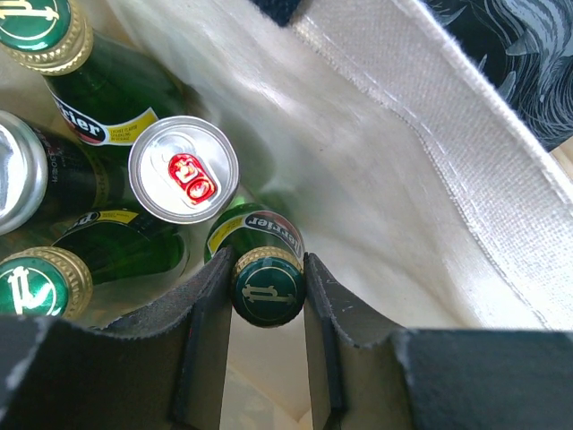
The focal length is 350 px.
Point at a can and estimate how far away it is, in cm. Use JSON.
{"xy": [183, 163], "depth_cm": 16.6}
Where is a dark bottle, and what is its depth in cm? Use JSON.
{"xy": [114, 245], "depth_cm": 16.2}
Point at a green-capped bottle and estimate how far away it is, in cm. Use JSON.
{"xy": [267, 286], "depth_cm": 10.2}
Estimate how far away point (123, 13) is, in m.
0.157
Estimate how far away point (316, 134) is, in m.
0.129
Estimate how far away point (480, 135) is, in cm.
6.7
